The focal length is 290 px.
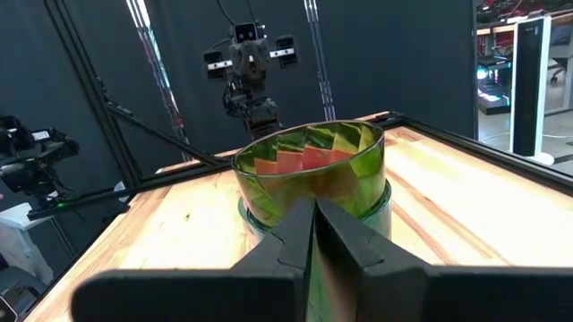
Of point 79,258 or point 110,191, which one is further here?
point 110,191

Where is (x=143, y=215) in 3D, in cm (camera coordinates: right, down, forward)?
(-30.5, 11.3, 61.6)

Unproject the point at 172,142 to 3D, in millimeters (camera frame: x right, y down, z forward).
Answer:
(-295, -50, 747)

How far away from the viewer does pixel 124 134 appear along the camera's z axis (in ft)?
2.639

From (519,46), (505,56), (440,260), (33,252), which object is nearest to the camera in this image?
(440,260)

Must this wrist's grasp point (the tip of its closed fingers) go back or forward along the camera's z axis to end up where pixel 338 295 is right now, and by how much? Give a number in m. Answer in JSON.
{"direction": "back", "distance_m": 0.033}

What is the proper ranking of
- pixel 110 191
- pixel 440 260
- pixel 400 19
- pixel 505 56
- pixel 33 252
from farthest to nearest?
pixel 505 56 → pixel 400 19 → pixel 33 252 → pixel 110 191 → pixel 440 260

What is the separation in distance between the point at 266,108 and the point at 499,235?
521 mm

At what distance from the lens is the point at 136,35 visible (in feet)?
4.129

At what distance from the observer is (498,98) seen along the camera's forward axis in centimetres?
294.6

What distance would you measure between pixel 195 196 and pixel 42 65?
1.038 meters

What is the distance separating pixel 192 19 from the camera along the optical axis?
1.266 m

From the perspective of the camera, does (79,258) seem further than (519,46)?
No

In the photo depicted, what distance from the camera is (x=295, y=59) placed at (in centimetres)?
57.0

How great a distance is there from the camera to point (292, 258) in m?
0.062

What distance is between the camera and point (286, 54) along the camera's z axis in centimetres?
56.8

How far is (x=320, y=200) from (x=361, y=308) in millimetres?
43

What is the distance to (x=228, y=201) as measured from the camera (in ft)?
1.898

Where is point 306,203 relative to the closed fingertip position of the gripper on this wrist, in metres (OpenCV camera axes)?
(-0.004, -0.005, -0.012)

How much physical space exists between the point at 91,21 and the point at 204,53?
103.3cm

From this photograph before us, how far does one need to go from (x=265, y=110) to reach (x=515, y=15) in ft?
11.723

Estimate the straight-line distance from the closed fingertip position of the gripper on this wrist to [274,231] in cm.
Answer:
3.6

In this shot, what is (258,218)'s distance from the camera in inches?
5.83

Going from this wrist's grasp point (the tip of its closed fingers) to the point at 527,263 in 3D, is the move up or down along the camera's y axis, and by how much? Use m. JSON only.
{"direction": "down", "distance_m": 0.083}

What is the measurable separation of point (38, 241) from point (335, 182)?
4.424 ft

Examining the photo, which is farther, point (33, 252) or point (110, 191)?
point (33, 252)

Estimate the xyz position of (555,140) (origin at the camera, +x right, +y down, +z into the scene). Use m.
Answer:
(2.144, -0.170, 2.295)
